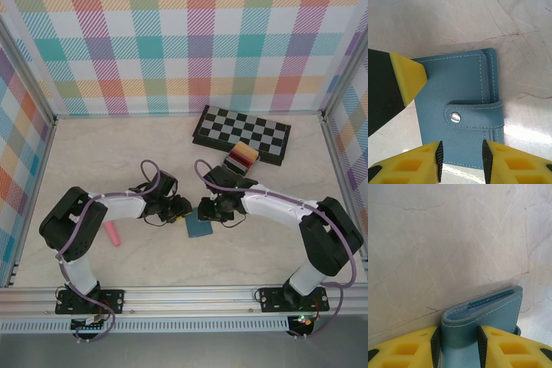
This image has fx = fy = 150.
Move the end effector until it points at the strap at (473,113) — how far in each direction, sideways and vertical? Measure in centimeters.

0.9 centimetres right and 0.5 centimetres up.

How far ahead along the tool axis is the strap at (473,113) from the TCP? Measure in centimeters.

Roughly 3.3 centimetres.

